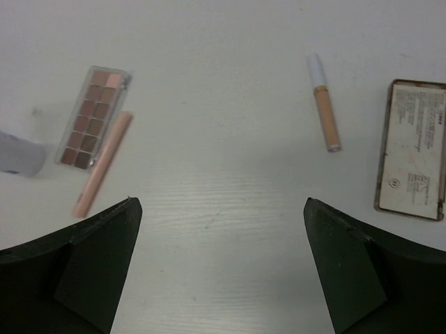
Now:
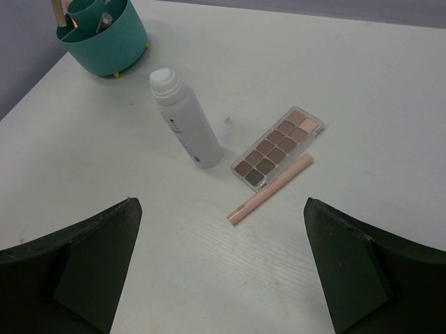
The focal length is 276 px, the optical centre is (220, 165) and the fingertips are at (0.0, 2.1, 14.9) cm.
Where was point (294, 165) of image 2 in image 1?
[113, 129]
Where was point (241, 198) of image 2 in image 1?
[78, 188]
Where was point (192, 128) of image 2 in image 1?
out of view
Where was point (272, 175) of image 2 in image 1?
[99, 149]
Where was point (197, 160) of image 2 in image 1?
[15, 172]
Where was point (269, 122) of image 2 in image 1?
[74, 95]
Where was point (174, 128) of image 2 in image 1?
out of view
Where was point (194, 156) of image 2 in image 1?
[6, 170]
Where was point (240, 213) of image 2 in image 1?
[83, 203]
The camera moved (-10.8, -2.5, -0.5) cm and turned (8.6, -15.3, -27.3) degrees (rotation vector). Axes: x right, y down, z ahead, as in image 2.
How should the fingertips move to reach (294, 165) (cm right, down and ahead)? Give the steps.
In image 1: (113, 129)
Lens distortion: small
Without the rotation = (113, 129) rotated by (-8.6, 15.3, 27.3) degrees = (207, 145)
Shift in x = 207 - 294 = -87 px
Pixels from centre = 207 - 220 = -13 px
Depth = (focal length * move right - pixels from centre * move ahead) / shift = (276 * (-10.8) - (-13) * (-0.5)) / (-87) = (-2980.8 - 6.5) / (-87) = -2987.3 / (-87) = 34.3 cm
Right of the camera = (x - centre x) * depth / focal length = (294 - 220) * 34.3 / 276 = 9.2 cm
Down from the camera = (y - centre y) * depth / focal length = (165 - 165) * 34.3 / 276 = 0.0 cm
Offset = (right, down, depth) - fingertips = (9.2, 0.0, 34.3) - (0.0, 2.1, 14.9) = (9.2, -2.1, 19.4) cm
Would closing now pinch that exact spot? no
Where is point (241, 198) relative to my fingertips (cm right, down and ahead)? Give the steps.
In image 1: (78, 188)
Lens distortion: small
Without the rotation = (78, 188) rotated by (-8.6, 15.3, 27.3) degrees = (154, 179)
Shift in x = 154 - 241 = -87 px
Pixels from centre = 154 - 220 = -66 px
Depth = (focal length * move right - pixels from centre * move ahead) / shift = (276 * (-10.8) - (-66) * (-0.5)) / (-87) = (-2980.8 - 33) / (-87) = -3013.8 / (-87) = 34.6 cm
Right of the camera = (x - centre x) * depth / focal length = (241 - 220) * 34.6 / 276 = 2.6 cm
Down from the camera = (y - centre y) * depth / focal length = (198 - 165) * 34.6 / 276 = 4.1 cm
Offset = (right, down, depth) - fingertips = (2.6, 4.1, 34.6) - (0.0, 2.1, 14.9) = (2.6, 2.0, 19.7) cm
Would closing now pinch that exact spot? no
